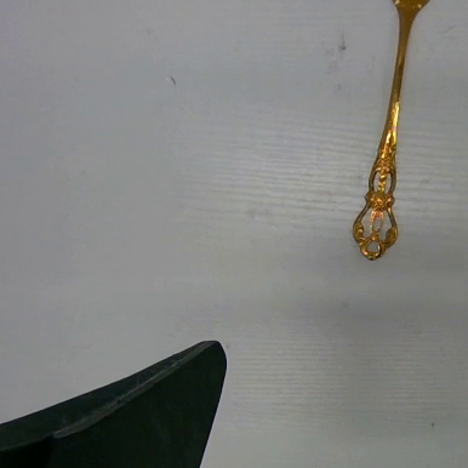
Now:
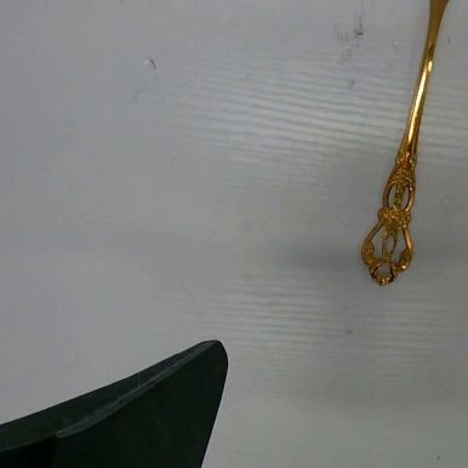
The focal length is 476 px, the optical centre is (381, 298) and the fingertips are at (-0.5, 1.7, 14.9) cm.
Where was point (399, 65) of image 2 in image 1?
[377, 71]
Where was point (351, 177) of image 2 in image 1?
[340, 167]
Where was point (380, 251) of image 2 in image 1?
[368, 230]
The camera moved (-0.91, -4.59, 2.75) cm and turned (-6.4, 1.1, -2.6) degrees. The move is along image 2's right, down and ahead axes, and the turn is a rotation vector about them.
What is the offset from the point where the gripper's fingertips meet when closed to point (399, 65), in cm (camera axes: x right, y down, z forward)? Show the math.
In image 1: (377, 71)
Lens distortion: small
Without the rotation = (377, 71) rotated by (6.4, -1.1, 2.6) degrees = (380, 2)
Parallax in y = 2 - 65 = -63 px
Pixels from centre = 2 - 298 = -296 px
Depth = (focal length · move down - pixels from centre · move ahead) / parallax = (476 · (-4.59) - (-296) · 2.75) / (-63) = (-2184.84 - (-814)) / (-63) = -1370.84 / (-63) = 21.8 cm
Right of the camera ≈ 0.8 cm
Down from the camera ≈ -10.8 cm
Offset = (right, down, depth) - fingertips = (0.8, -10.8, 21.8) - (-0.5, 1.7, 14.9) = (1.3, -12.5, 6.9) cm
Between the fingers? no
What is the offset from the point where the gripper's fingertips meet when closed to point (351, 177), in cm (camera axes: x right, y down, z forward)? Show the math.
In image 1: (340, 167)
Lens distortion: small
Without the rotation = (340, 167) rotated by (6.4, -1.1, 2.6) degrees = (336, 105)
Parallax in y = 105 - 177 = -72 px
Pixels from centre = 105 - 298 = -193 px
Depth = (focal length · move down - pixels from centre · move ahead) / parallax = (476 · (-4.59) - (-193) · 2.75) / (-72) = (-2184.84 - (-530.75)) / (-72) = -1654.09 / (-72) = 23.0 cm
Right of the camera = (x - centre x) · depth / focal length = (351 - 381) · 23.0 / 476 = -1.4 cm
Down from the camera = (y - centre y) · depth / focal length = (177 - 298) · 23.0 / 476 = -5.8 cm
Offset = (right, down, depth) - fingertips = (-1.4, -5.8, 23.0) - (-0.5, 1.7, 14.9) = (-0.9, -7.5, 8.1) cm
Between the fingers? no
